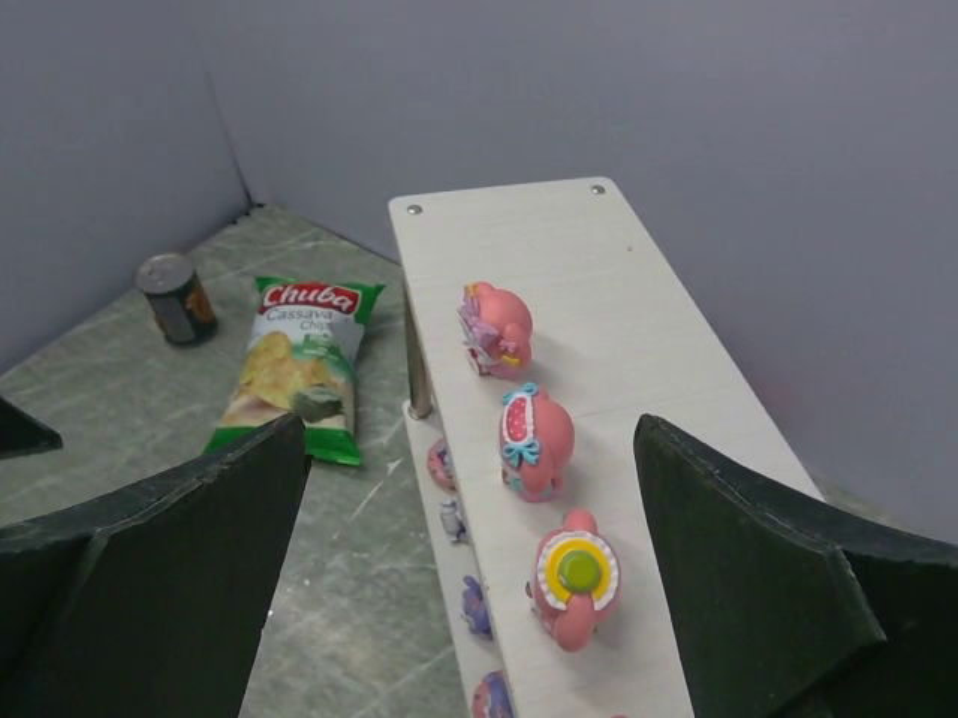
Measured against the claw, the pink toy at [536, 433] lies right.
Distance from the fingertips to the pink figurine at [574, 587]: 12 cm.
Looking down the gripper's axis, the fingertips are behind the pink toy at [536, 433] by 7 cm.
